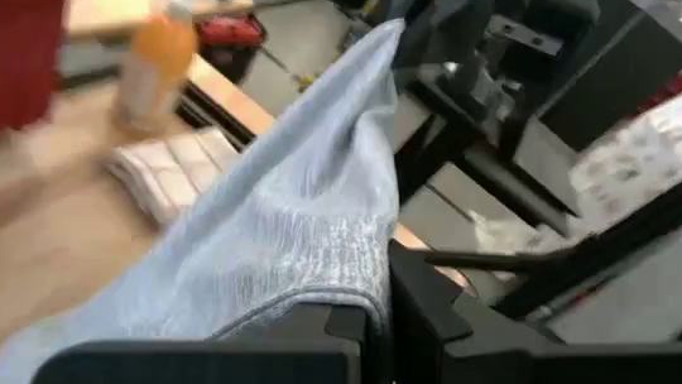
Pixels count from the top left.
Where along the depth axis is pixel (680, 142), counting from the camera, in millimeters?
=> 2041 millimeters
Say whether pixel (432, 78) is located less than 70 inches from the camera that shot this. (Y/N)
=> Y
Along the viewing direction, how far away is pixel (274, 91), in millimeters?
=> 2624 millimeters
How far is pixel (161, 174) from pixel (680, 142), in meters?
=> 2.464 meters
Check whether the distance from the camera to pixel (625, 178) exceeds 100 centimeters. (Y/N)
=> Y
